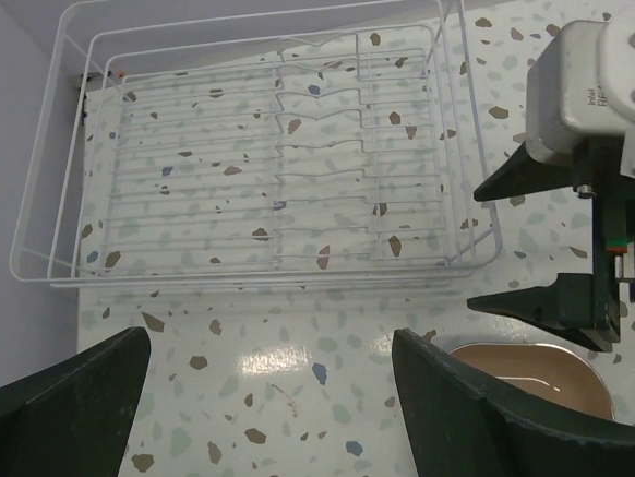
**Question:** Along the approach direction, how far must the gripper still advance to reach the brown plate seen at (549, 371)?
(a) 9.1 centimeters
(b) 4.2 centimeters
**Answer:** a

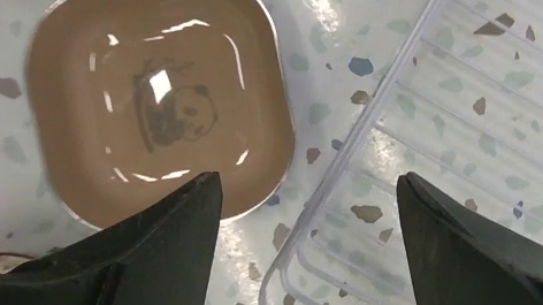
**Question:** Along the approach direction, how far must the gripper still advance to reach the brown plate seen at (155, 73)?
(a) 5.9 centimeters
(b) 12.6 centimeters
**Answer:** b

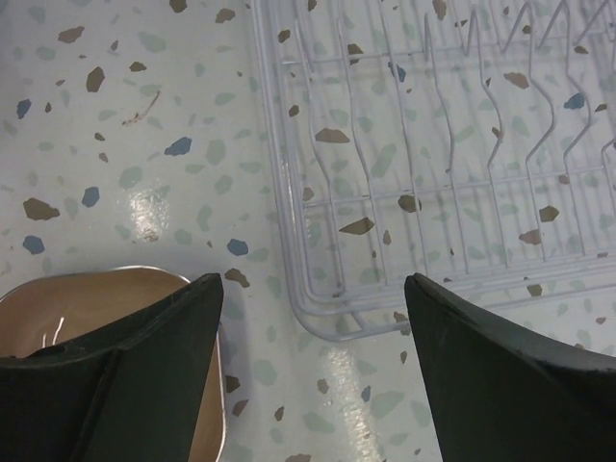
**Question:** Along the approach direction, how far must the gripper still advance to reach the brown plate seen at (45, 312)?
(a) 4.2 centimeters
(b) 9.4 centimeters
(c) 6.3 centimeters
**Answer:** a

